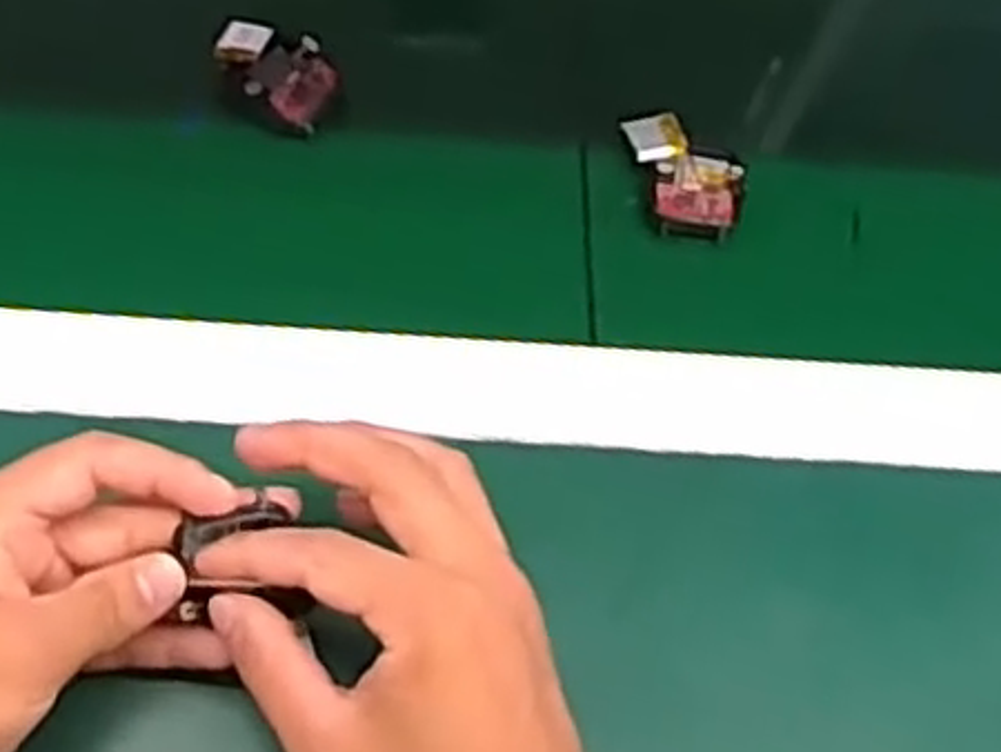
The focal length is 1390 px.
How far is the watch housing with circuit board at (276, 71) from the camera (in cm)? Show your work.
Edges: (211, 53), (338, 96)
True size ≈ 5.5 cm
Size in the image = √((338 − 211)² + (96 − 53)²) = 134 px
Depth = focal length × true size ÷ size in the image = 1390 × 5.5 ÷ 134 = 57.1 cm
